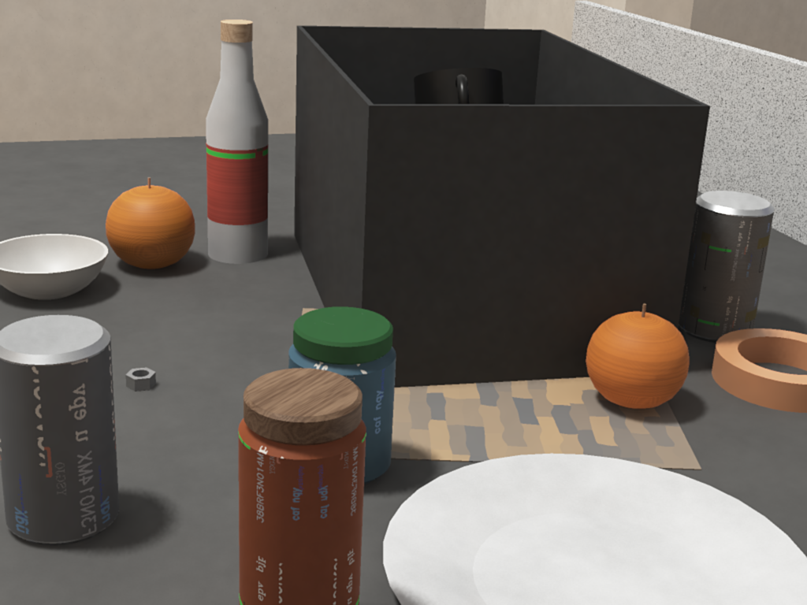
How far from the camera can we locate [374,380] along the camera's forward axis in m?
0.718

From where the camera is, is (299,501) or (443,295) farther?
(443,295)

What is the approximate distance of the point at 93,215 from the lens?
1260 mm

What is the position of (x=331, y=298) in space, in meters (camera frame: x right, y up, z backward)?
(-0.063, 0.004, -0.995)

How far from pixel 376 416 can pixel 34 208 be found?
0.694m

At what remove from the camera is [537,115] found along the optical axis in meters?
0.831

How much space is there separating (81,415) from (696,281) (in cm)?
56.5

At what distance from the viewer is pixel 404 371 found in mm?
885

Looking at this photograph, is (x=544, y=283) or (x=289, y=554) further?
(x=544, y=283)

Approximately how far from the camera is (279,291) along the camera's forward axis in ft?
3.517

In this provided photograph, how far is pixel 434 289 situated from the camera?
86.5 cm

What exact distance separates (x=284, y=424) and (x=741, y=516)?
328mm

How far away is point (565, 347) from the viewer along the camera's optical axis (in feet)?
2.979

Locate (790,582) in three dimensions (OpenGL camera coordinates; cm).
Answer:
(21.8, -15.8, -64.6)

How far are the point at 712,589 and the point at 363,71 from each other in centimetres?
69.0

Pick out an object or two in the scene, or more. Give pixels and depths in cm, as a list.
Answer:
- jar (301, 489): 53.4 cm
- bottle (237, 154): 109.6 cm

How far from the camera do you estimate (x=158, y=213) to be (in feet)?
3.507

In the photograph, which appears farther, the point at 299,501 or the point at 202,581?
the point at 202,581
